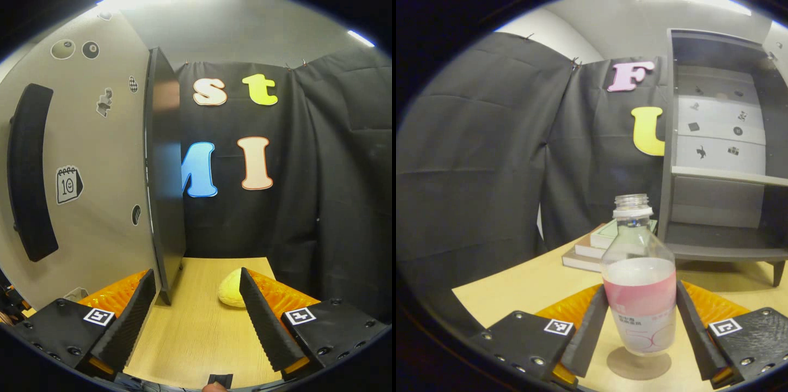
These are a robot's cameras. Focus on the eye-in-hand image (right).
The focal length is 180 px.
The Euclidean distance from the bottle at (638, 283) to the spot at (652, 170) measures 0.863 m.
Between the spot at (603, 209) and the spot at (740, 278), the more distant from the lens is the spot at (603, 209).
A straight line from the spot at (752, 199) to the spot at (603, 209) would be 0.798 m long.
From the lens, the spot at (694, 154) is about 0.562 m away.
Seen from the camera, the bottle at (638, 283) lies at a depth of 0.101 m.
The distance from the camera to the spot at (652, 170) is 0.882 m.
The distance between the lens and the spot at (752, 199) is 0.436 m.
